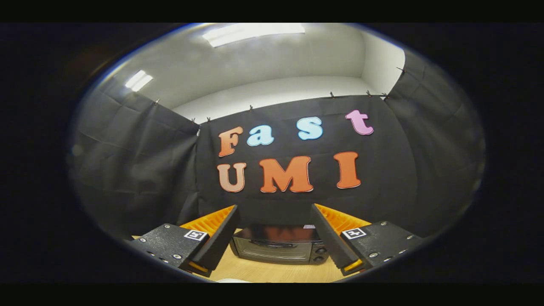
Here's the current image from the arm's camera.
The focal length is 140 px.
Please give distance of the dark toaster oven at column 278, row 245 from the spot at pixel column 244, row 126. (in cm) It's about 109.1 cm.
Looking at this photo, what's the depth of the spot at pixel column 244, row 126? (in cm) It's 119.9 cm away.
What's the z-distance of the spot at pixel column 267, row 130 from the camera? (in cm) Roughly 110.7 cm from the viewpoint.
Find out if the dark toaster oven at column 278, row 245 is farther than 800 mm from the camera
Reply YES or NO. NO.
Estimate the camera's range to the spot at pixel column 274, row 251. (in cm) The spot at pixel column 274, row 251 sits about 40.0 cm away.
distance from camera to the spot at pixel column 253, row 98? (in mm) Close to 1926 mm.
